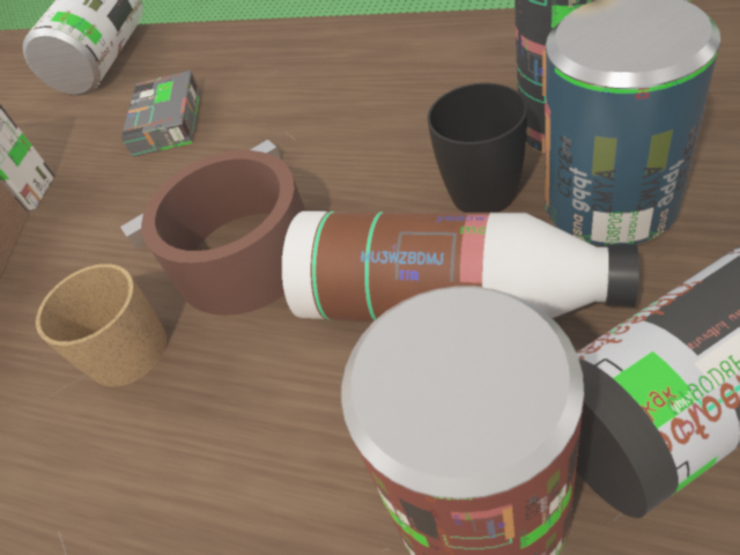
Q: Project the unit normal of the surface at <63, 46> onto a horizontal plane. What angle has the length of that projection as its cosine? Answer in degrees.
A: 1
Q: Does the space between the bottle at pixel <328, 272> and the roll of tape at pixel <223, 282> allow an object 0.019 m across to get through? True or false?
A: false
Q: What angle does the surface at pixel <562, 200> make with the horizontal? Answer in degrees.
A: 90
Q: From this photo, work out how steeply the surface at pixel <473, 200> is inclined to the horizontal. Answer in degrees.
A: 79
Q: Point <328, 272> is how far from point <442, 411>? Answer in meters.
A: 0.140
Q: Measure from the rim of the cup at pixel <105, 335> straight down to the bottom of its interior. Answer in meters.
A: 0.044
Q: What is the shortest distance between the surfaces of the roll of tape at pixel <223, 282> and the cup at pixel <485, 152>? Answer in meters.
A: 0.082
